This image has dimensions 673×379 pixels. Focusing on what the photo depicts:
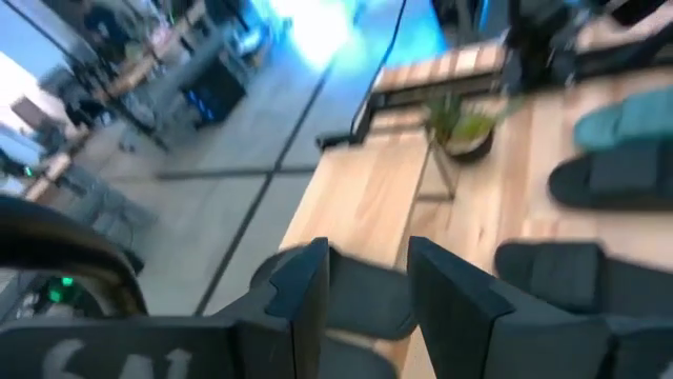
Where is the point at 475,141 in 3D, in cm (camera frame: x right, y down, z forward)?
(23.4, -8.7, 58.0)

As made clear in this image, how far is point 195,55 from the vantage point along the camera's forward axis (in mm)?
3326

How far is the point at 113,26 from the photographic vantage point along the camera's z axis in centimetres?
324.4

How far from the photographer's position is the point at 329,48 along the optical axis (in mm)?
3212

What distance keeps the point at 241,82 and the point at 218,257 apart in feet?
7.506

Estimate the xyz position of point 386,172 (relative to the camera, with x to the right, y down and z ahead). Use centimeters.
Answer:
(7.2, -3.1, 51.4)

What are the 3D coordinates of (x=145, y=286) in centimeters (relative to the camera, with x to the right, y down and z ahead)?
(-132.3, 64.4, 231.5)

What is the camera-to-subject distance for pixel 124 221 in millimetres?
2868

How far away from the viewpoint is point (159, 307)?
2108 mm

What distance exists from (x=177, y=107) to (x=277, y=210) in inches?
78.05

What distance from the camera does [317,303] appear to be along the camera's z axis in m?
0.079

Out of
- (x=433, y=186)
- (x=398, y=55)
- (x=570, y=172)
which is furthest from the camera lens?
(x=398, y=55)

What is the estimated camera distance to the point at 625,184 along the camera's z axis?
429mm

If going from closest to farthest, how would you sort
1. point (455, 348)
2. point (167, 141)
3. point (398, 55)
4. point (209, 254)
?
point (455, 348) < point (209, 254) < point (398, 55) < point (167, 141)

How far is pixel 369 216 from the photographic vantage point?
1.568 feet

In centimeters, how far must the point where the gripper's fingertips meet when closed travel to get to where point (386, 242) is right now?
33.7

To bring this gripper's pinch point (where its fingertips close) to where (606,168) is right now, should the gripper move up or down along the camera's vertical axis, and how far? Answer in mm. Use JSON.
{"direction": "up", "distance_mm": 51}

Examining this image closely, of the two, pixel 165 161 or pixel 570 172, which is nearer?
pixel 570 172

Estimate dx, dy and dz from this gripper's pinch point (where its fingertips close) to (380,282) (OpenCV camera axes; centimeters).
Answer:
(3.6, 8.0, 26.7)

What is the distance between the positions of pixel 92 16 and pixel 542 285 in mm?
4188

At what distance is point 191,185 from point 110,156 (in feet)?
8.309

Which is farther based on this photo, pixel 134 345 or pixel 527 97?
pixel 527 97

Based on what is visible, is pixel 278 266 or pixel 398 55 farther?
pixel 398 55

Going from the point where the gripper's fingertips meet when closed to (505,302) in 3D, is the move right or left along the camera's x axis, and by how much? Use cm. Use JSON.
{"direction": "right", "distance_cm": 2.1}

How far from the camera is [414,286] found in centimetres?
9.5

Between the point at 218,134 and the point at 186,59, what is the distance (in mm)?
817

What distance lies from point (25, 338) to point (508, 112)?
2.432 ft
